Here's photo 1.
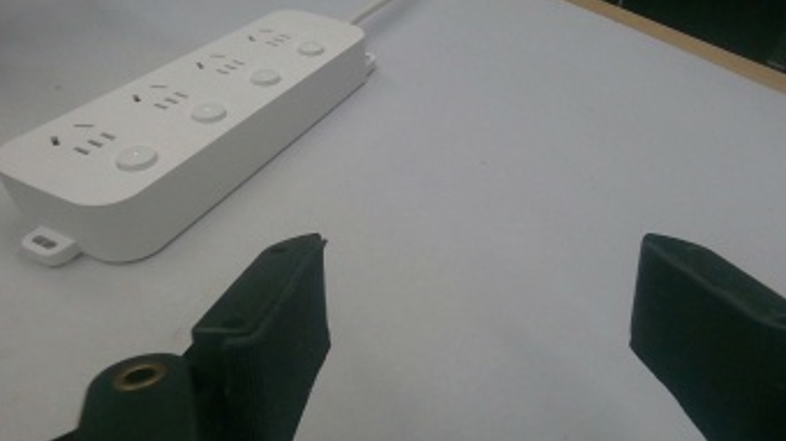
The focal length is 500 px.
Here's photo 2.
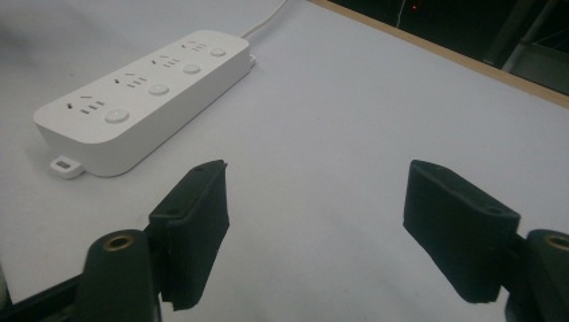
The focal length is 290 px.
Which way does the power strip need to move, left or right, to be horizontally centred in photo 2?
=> right
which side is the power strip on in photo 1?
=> left
